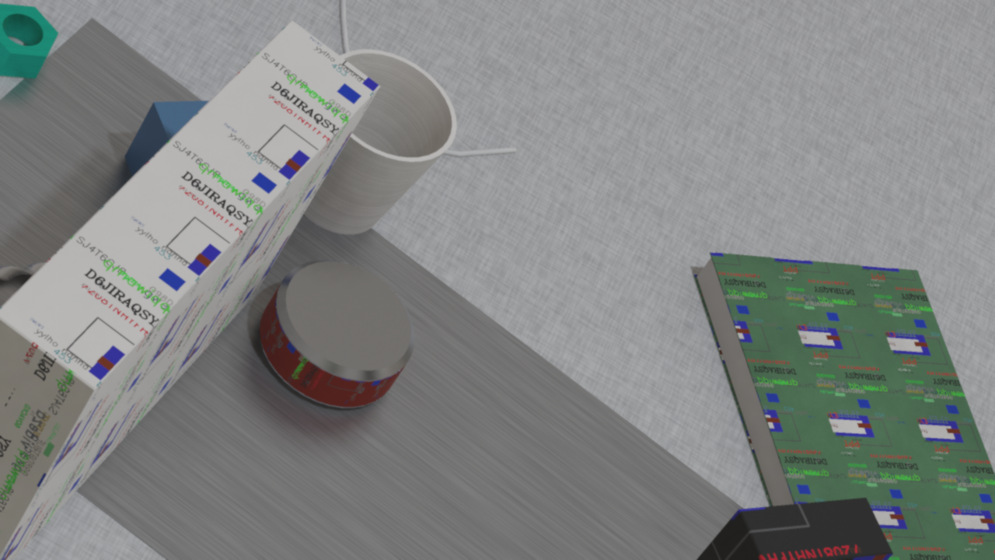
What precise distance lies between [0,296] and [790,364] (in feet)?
1.63

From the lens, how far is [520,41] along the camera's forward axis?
2.13 m

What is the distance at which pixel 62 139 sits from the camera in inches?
74.98

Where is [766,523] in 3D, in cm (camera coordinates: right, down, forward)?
(13.9, 12.6, 170.0)

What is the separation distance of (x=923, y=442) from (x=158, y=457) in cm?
50.2

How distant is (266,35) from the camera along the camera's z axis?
2.03 metres

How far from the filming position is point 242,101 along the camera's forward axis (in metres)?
1.71

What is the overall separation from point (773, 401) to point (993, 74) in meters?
0.44

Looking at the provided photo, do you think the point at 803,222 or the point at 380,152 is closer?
the point at 380,152

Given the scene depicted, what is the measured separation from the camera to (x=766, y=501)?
1966 mm

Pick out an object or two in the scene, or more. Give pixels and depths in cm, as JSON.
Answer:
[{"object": "can", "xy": [336, 334], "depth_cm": 185.3}, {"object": "cup", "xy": [392, 140], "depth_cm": 196.7}]

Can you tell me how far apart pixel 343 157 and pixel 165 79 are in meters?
0.14

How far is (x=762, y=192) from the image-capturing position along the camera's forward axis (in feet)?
7.02

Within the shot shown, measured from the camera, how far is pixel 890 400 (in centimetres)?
203.0

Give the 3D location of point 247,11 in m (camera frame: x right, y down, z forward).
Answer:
(-0.155, -0.167, 2.038)

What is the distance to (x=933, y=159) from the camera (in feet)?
7.33

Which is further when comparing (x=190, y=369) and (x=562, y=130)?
(x=562, y=130)
